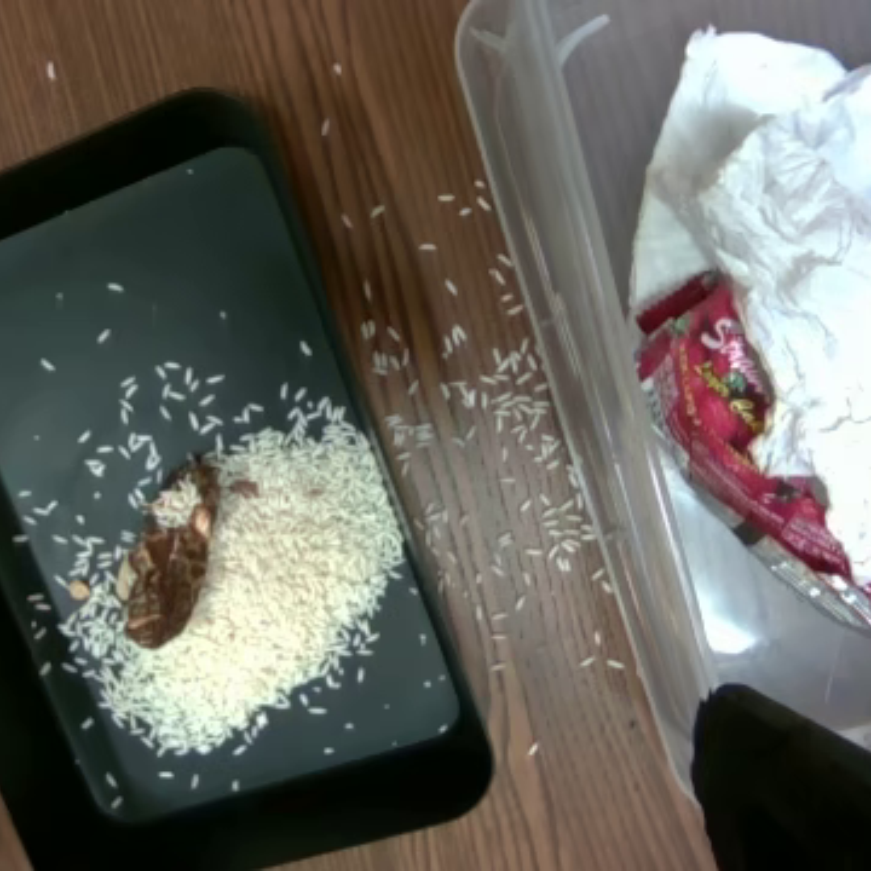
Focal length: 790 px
Q1. Need to align with the black tray seen at x=153, y=204: what's my horizontal and vertical correction? Use centimeters.
A1. I'd say 6.6 cm left and 2.1 cm up.

Q2. The red wrapper seen at x=700, y=373 — left of the gripper or not? Answer yes or no.
A2. no

Q3. How far in the gripper's pointing direction does the black tray seen at x=153, y=204 lie beyond the fingertips? Use centimeters.
A3. 23.7 cm along the approach axis.

Q4. In the direction the fingers point, how far is the red wrapper seen at x=700, y=373 ahead of the jaws? Use centimeters.
A4. About 18.0 cm along the axis.

